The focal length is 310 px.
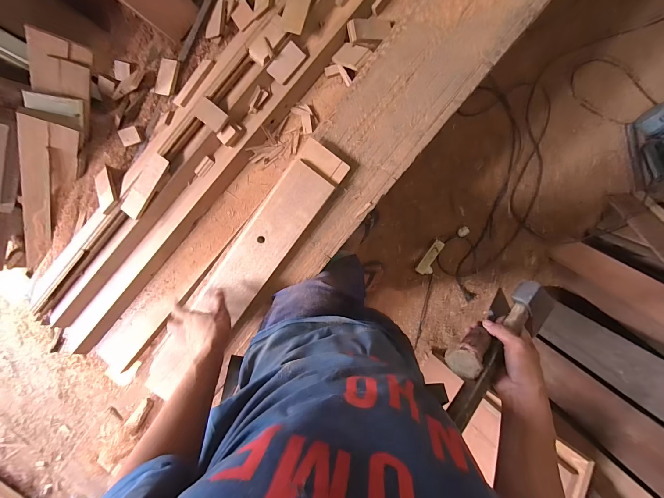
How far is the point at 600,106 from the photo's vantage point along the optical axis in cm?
117.8

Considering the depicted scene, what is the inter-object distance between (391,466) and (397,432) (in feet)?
0.14

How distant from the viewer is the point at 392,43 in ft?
1.96

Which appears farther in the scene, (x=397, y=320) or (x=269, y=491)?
(x=397, y=320)

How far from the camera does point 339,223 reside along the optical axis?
0.66 meters

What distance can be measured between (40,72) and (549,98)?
1566 mm

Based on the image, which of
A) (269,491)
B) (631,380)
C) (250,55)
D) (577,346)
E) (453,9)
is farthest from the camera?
(577,346)

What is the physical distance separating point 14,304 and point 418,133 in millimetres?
1987

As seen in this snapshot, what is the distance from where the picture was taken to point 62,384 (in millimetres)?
1535

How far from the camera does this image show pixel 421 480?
0.796 feet

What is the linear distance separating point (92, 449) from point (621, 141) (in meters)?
2.04

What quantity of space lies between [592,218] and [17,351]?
274.3cm

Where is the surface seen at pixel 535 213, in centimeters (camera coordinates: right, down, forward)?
(82.5, -14.5, 124.6)

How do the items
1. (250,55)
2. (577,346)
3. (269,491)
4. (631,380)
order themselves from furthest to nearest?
(577,346) > (631,380) > (250,55) > (269,491)

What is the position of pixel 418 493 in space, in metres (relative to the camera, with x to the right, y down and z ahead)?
(0.064, 0.183, 0.229)

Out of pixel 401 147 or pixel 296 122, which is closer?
pixel 401 147

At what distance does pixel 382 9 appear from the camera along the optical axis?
2.221 feet

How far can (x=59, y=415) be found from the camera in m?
1.58

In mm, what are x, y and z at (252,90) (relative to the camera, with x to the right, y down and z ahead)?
(-178, -358, 691)

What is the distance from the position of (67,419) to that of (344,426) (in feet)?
6.69

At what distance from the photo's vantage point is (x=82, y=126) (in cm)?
74.6

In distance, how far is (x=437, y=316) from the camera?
136.3cm

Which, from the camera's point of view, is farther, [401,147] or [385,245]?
[385,245]
